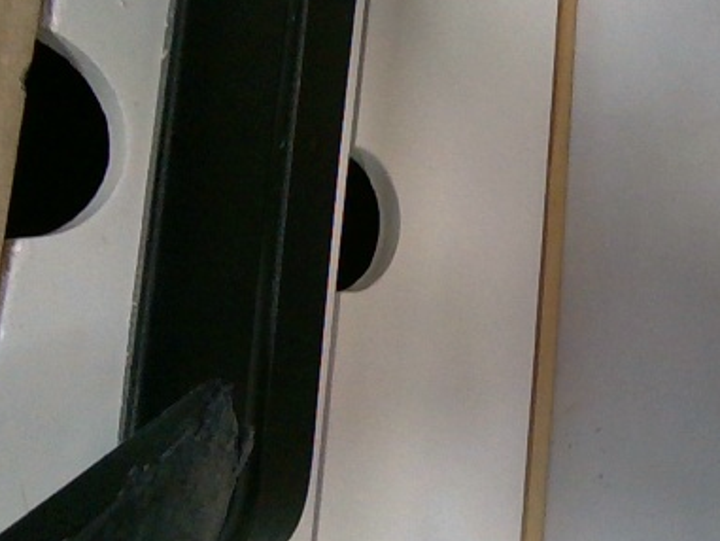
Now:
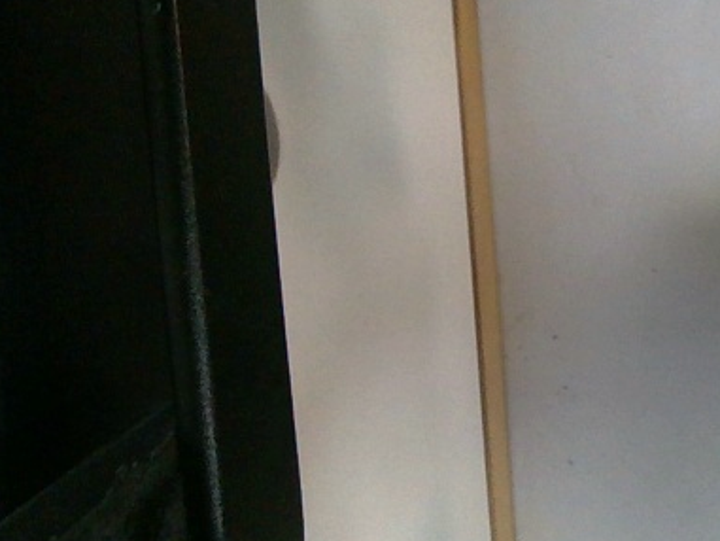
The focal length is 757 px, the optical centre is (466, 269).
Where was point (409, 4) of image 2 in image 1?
[514, 137]
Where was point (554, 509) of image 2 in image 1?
out of view
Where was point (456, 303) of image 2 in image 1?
[516, 385]
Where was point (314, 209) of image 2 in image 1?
[416, 286]
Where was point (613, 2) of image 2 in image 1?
[682, 156]
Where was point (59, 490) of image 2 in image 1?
on the gripper
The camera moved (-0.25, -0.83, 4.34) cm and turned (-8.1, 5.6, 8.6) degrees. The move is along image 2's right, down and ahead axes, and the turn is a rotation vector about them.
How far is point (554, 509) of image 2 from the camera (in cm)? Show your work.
Match in image 1: out of view, so can't triangulate
Estimated depth ≈ 24.6 cm
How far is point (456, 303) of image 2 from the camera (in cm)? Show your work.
Match in image 1: (516, 385)
Lens distortion: small
Without the rotation = (516, 385) rotated by (8.1, -5.6, -8.6) degrees = (451, 274)
Parallax in y = 274 - 303 = -29 px
Pixels from centre = 274 - 269 = 5 px
Depth = (focal length * move down - pixels from centre * move ahead) / parallax = (757 * (-0.83) - 5 * 4.34) / (-29) = (-628.31 - 21.7) / (-29) = -650.01 / (-29) = 22.4 cm
